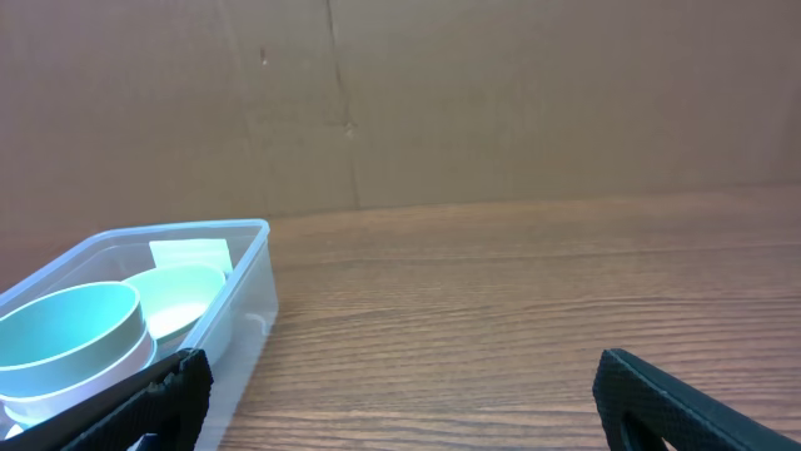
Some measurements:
Input: Teleop check — nudging the hand 0.05 m forward, would it still be short of the teal cup at pixel (x=68, y=333)? Reply YES or NO.
Output: YES
Input: For the next grasp on the teal cup at pixel (x=68, y=333), shift left or shift right?
Output: left
